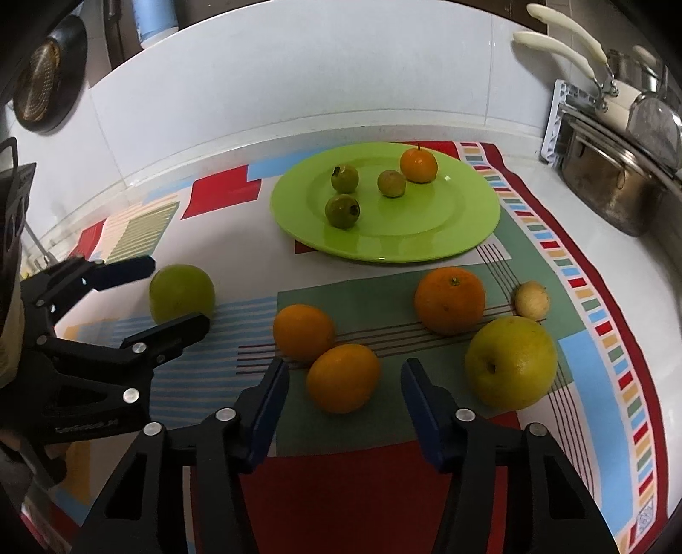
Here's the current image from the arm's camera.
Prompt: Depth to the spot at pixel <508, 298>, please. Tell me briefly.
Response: 16.3cm from the camera.

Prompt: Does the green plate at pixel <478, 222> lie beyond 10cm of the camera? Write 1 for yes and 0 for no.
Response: 1

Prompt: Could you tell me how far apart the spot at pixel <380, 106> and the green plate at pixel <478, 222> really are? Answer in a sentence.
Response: It's about 22.6cm.

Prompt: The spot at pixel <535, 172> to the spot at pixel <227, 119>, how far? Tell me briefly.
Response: Around 46.1cm, point to point.

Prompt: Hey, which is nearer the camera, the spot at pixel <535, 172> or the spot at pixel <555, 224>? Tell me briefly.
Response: Looks like the spot at pixel <555, 224>.

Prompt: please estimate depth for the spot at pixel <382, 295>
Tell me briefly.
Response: Around 17.5cm.

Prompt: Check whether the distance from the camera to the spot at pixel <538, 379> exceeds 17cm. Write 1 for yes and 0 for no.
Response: 0

